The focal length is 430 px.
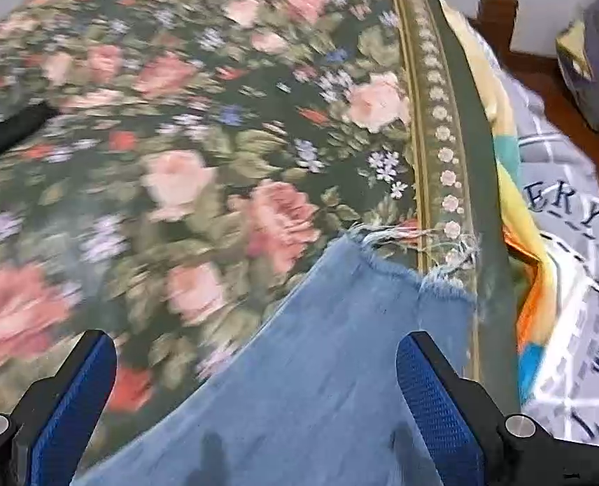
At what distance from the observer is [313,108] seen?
0.338 metres

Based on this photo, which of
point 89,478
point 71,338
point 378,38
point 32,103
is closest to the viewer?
point 89,478

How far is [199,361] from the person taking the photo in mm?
228

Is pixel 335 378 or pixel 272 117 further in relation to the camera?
pixel 272 117

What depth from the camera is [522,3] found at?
3.689ft

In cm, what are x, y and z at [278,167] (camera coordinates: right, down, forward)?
(-1.3, -5.0, 28.2)

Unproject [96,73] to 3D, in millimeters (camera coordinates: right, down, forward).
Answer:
(-237, -201, 445)

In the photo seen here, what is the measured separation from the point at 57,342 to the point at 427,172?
0.256 m

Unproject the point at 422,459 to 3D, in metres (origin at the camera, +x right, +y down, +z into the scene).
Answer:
(0.065, 0.110, 0.195)

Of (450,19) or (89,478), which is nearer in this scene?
(89,478)

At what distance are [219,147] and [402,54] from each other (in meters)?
0.185

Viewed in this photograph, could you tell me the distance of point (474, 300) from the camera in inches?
9.53

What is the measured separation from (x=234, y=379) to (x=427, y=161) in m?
0.191

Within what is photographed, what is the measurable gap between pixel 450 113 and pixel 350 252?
132mm

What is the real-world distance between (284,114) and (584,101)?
1.269 metres

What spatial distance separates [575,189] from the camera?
0.279 metres

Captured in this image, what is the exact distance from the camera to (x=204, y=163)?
268 mm

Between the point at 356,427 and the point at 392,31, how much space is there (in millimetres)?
325

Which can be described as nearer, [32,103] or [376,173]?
[376,173]

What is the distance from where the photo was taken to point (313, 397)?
0.712 feet

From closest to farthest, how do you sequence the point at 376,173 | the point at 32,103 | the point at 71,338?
the point at 71,338
the point at 376,173
the point at 32,103

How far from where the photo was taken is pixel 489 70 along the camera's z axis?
1.064 feet

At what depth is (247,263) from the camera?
25.7 centimetres
